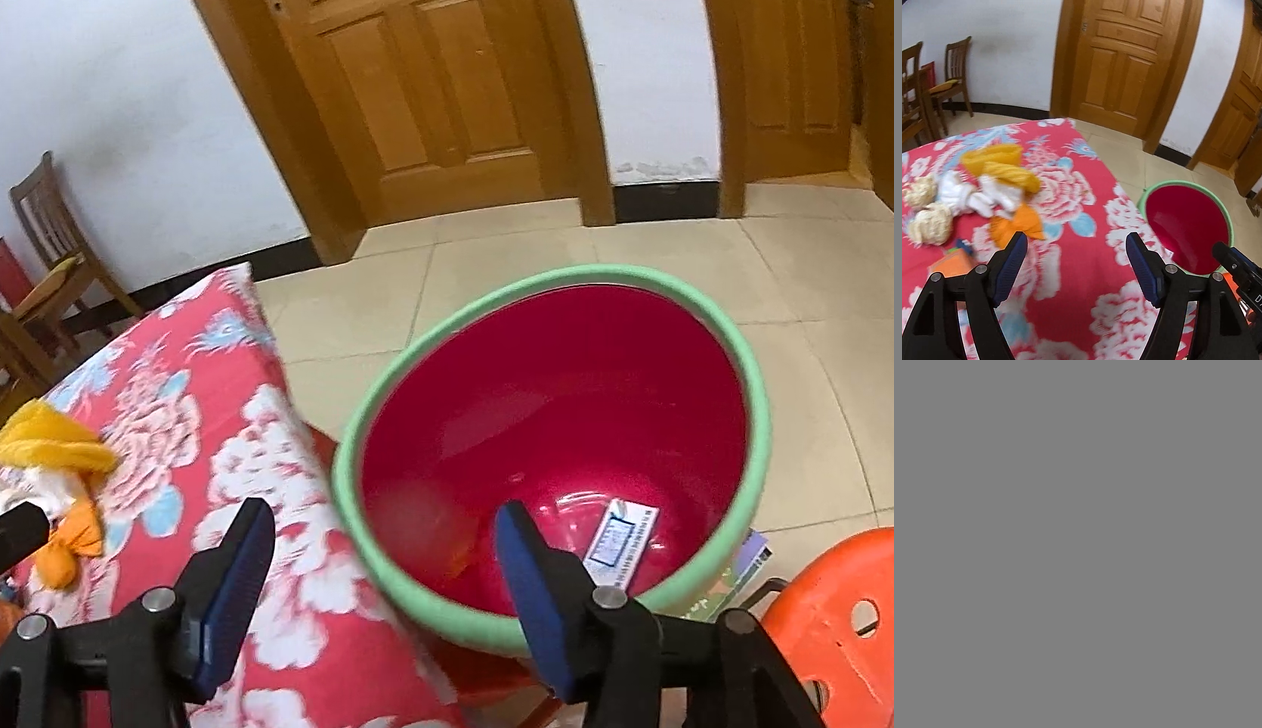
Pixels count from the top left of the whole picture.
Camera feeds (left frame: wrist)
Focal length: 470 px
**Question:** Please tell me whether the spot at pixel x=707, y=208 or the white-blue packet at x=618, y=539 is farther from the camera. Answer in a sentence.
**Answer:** I think the spot at pixel x=707, y=208.

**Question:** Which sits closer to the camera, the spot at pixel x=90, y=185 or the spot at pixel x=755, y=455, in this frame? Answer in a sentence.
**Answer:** The spot at pixel x=755, y=455 is in front.

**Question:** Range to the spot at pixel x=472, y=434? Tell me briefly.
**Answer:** About 38.1 cm from the camera.

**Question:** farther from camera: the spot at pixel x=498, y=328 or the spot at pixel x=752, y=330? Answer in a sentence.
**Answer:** The spot at pixel x=752, y=330 lies farther out.

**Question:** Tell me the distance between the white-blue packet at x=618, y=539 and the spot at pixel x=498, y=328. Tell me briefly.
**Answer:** roughly 23.1 cm

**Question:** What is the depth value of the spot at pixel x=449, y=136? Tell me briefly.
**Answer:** Depth: 141.0 cm.

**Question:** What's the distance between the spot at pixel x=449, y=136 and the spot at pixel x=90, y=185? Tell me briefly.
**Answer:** Close to 142.7 cm.

